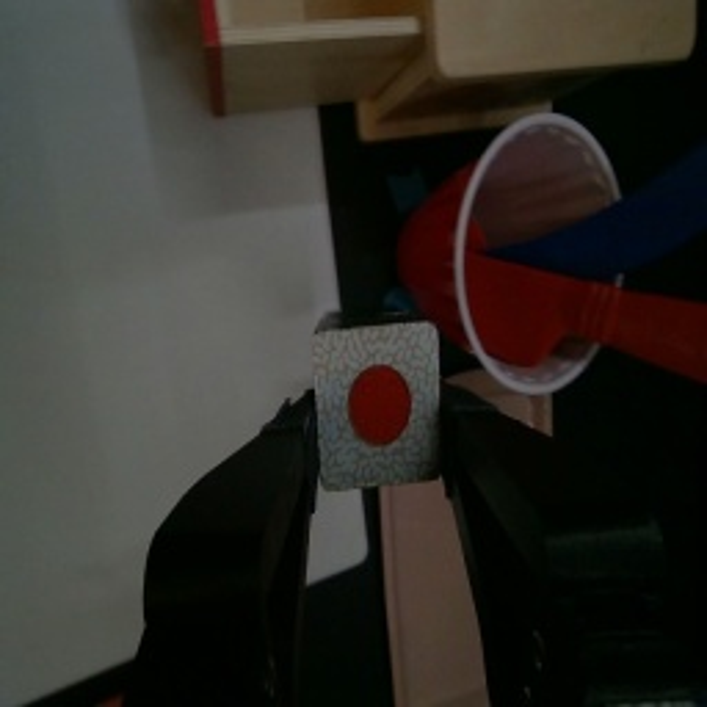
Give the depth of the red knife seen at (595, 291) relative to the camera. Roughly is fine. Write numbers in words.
Nine inches
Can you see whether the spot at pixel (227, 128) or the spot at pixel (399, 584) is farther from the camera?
The spot at pixel (399, 584)
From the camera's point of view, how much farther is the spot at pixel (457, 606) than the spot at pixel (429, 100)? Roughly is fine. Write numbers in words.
Three inches
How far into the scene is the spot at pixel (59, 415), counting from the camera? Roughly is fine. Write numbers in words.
Nine inches
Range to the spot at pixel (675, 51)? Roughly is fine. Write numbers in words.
Ten inches
